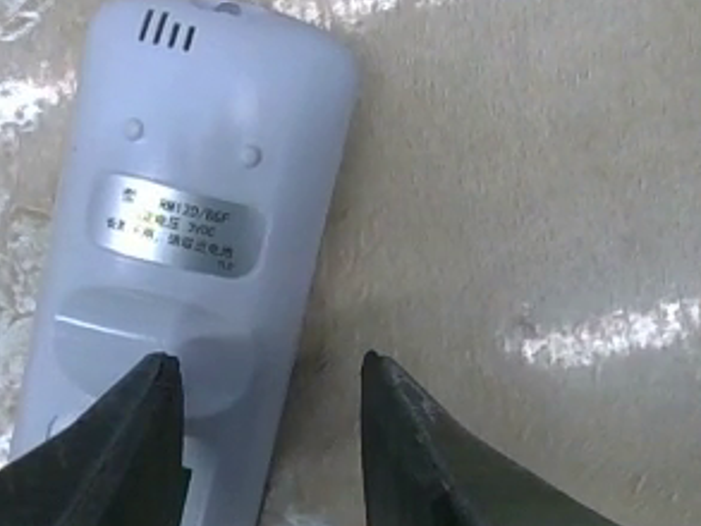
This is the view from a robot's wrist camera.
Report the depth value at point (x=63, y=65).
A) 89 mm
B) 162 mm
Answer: B) 162 mm
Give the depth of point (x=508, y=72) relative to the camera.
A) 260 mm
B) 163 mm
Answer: B) 163 mm
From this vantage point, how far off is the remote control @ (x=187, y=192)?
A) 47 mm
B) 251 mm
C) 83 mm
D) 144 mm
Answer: D) 144 mm
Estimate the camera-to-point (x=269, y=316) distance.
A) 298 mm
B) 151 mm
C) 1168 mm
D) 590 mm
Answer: B) 151 mm
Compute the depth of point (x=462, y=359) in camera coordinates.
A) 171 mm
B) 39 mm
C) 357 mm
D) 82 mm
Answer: A) 171 mm
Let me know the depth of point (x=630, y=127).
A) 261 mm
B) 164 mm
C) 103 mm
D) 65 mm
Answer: B) 164 mm
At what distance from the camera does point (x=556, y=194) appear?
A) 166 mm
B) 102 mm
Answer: A) 166 mm
